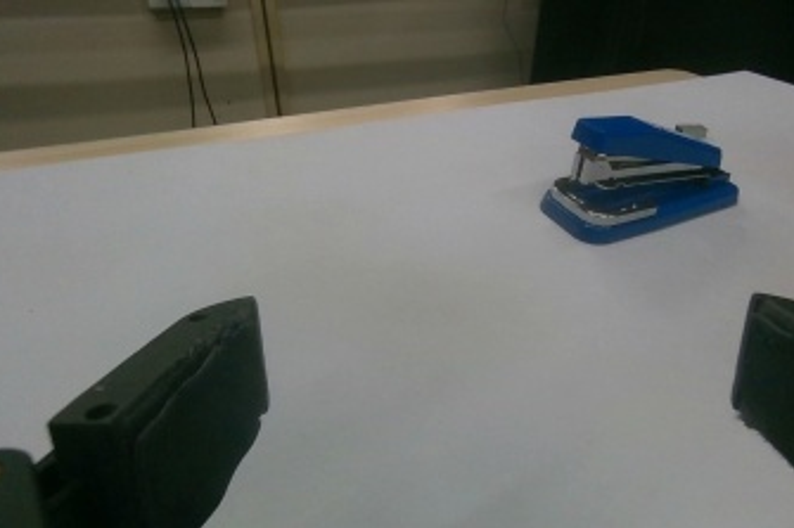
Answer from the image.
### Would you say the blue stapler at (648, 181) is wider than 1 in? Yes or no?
yes

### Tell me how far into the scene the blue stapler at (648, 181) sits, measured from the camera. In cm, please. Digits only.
31.0

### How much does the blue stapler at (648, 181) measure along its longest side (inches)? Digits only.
4.4

